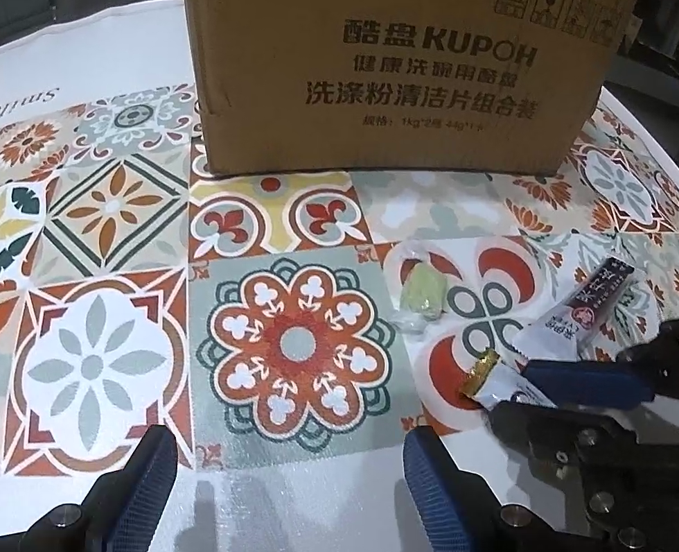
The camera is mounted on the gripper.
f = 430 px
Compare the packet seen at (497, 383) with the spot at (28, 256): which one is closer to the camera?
The closer one is the packet seen at (497, 383).
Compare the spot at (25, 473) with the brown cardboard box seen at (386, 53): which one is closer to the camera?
The closer one is the spot at (25, 473).
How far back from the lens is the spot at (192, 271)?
Depth: 19.2 cm.
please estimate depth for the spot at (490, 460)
It's about 15.3 cm away.
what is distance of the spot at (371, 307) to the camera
That's 18.9 cm.
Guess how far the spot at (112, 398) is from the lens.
The spot at (112, 398) sits about 15.0 cm away.
